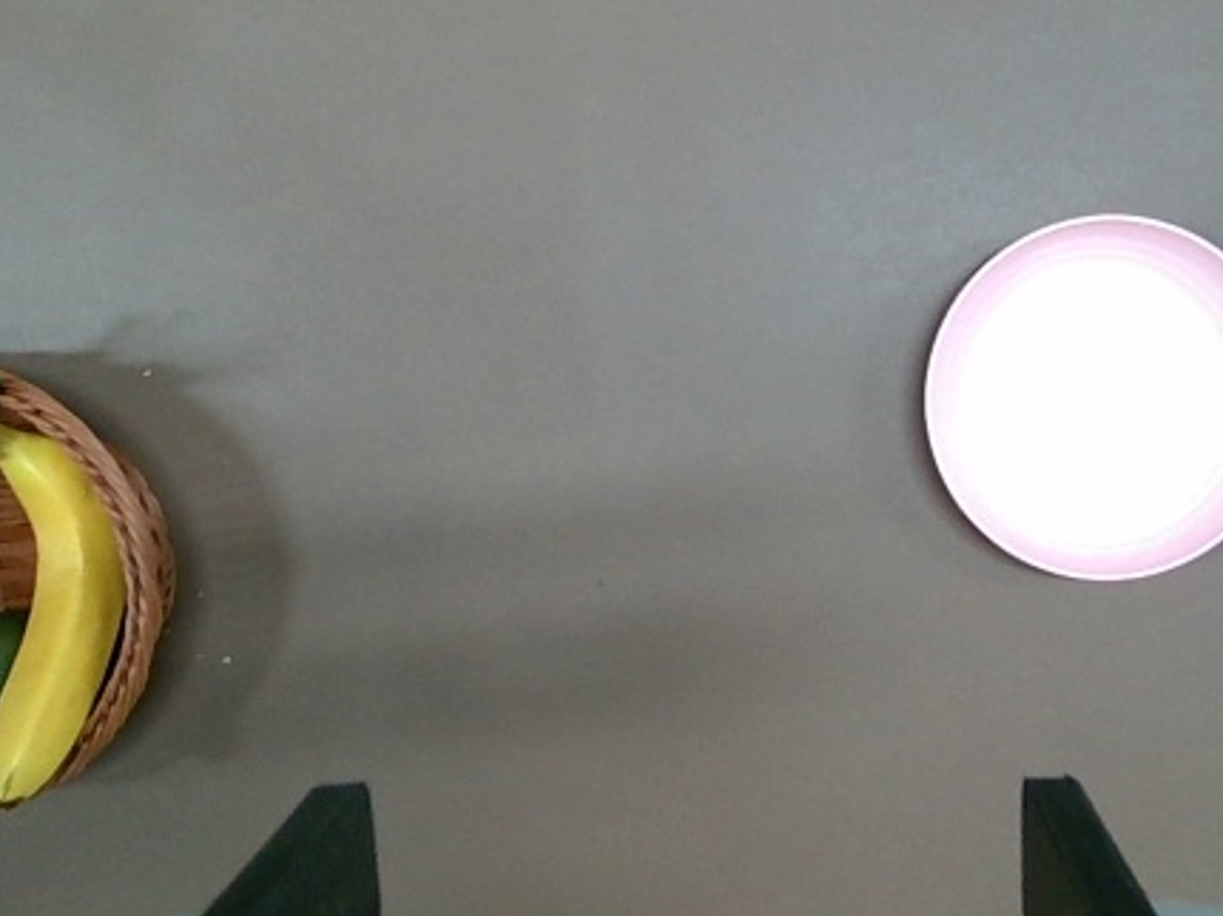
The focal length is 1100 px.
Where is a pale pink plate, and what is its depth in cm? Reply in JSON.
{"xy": [1113, 396], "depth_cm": 61.0}
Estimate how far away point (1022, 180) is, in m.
0.611
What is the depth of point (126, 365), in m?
0.631
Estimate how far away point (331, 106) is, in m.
0.620
